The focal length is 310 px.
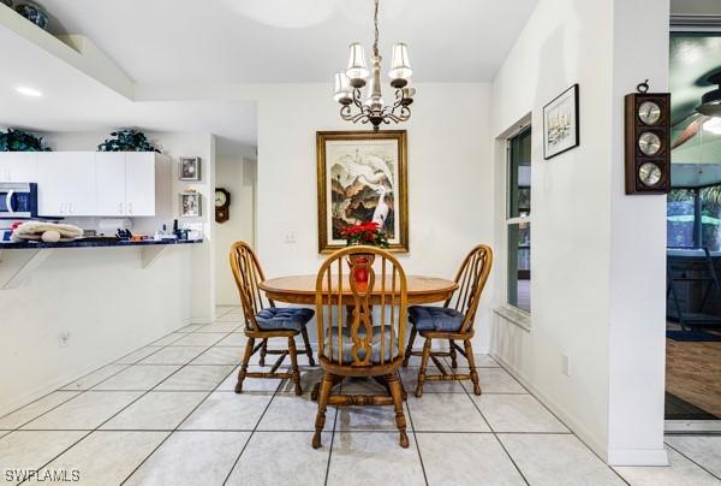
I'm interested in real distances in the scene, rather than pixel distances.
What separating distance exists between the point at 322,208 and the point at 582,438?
2.35m

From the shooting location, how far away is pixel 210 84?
2979 millimetres

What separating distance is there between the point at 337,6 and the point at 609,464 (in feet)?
9.55

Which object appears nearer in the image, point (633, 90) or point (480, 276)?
point (633, 90)

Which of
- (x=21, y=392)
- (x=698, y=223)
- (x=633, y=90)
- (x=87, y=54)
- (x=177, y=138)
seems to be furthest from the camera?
(x=177, y=138)

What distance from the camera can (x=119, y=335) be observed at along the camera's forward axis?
2736 mm

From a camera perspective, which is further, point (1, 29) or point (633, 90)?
point (1, 29)

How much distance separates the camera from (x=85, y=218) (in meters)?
3.87

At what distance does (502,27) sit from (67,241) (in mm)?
3190

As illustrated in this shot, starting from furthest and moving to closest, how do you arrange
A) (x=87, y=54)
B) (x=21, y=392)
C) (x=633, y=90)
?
1. (x=87, y=54)
2. (x=21, y=392)
3. (x=633, y=90)

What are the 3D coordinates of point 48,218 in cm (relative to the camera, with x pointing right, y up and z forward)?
(-371, 29, 374)

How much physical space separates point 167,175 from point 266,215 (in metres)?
1.75

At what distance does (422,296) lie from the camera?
1793 millimetres

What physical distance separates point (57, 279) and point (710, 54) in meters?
4.56

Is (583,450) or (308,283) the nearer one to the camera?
(583,450)

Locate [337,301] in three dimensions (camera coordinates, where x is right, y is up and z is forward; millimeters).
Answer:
(-131, -326, 1756)

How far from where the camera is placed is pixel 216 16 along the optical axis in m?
2.13

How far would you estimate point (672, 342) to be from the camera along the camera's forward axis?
285cm

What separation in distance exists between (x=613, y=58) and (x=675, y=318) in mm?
3248

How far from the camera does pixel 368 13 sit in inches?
83.4

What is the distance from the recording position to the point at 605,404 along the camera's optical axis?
1.44 metres

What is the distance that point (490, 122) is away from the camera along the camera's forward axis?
2.88 m

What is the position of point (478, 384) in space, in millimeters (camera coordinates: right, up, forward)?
(803, -958, 2131)
